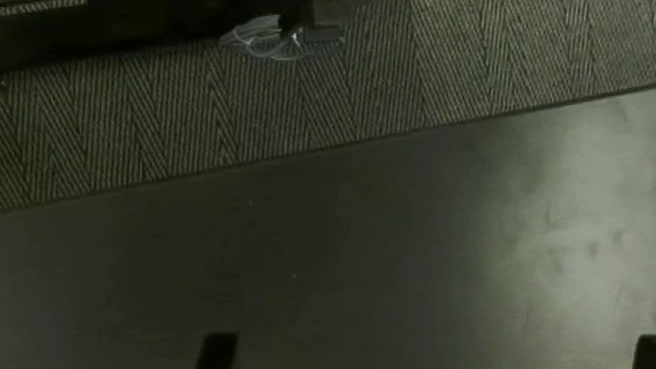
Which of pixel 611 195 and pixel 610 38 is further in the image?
pixel 610 38

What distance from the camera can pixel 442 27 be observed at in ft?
4.063

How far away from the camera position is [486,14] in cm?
124.8

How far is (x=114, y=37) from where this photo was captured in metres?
1.032

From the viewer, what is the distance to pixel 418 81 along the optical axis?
1.240 m

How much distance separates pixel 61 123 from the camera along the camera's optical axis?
114.0 cm

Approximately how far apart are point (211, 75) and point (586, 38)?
0.631 metres

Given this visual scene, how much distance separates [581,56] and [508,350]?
0.941m

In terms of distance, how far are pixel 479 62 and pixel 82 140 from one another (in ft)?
2.161

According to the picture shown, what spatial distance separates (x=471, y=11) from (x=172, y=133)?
1.729 ft

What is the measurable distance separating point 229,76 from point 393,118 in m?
0.279

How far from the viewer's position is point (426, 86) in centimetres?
124.3

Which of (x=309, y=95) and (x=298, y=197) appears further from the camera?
(x=309, y=95)

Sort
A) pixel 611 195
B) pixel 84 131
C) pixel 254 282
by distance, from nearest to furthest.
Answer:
1. pixel 254 282
2. pixel 611 195
3. pixel 84 131

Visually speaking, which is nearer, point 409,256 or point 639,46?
point 409,256

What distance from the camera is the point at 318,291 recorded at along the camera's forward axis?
0.424 metres

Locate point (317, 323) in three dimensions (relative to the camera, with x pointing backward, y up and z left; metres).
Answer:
(-0.426, -0.082, 0.006)

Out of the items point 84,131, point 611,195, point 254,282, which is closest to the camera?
point 254,282

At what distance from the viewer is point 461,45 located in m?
1.247

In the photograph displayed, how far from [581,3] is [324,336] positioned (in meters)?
1.021

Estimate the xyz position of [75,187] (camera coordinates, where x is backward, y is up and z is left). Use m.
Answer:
(-1.153, -0.006, 0.401)

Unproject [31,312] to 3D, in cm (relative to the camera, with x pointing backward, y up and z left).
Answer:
(-39.2, -7.0, 16.3)

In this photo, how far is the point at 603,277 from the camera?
1.511 ft
